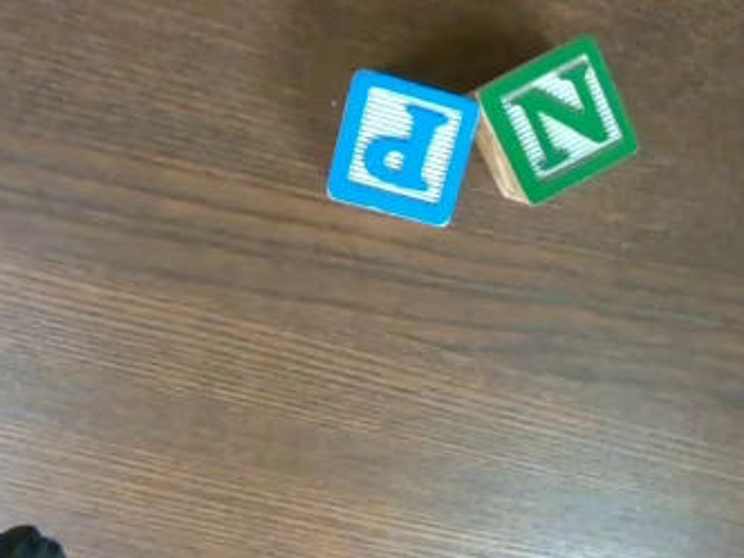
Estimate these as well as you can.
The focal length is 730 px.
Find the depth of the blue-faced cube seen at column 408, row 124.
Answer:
The blue-faced cube seen at column 408, row 124 sits about 167mm away.
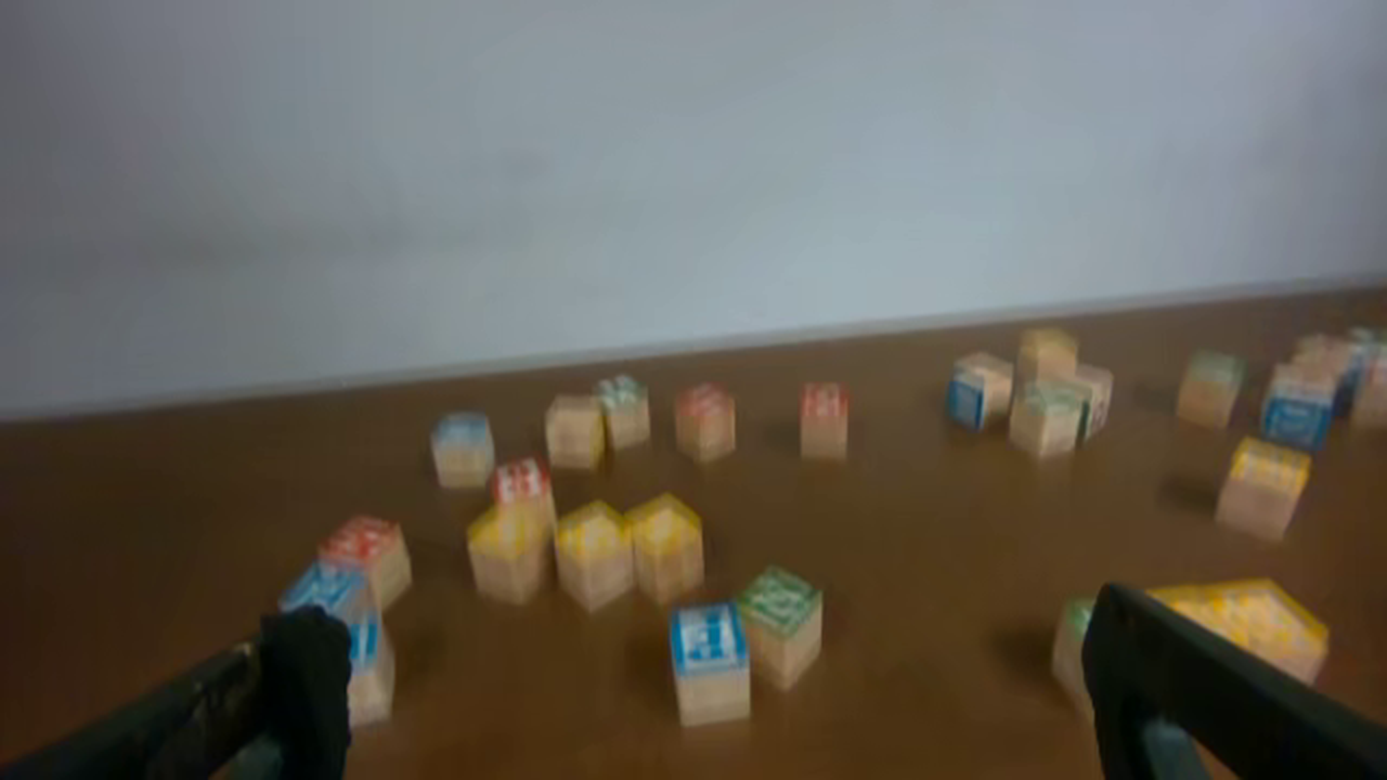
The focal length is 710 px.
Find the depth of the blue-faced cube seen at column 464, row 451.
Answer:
The blue-faced cube seen at column 464, row 451 sits about 458mm away.
